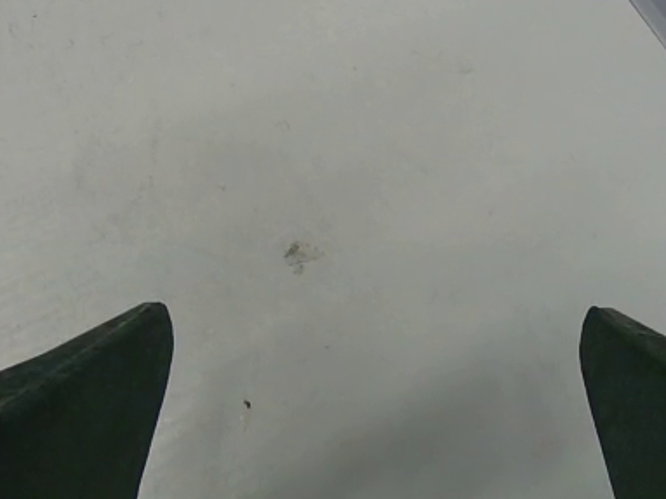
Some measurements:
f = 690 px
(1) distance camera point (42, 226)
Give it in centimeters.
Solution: 22.1
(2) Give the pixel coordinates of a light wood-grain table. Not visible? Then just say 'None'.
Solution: None
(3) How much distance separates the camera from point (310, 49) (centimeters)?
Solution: 25.5
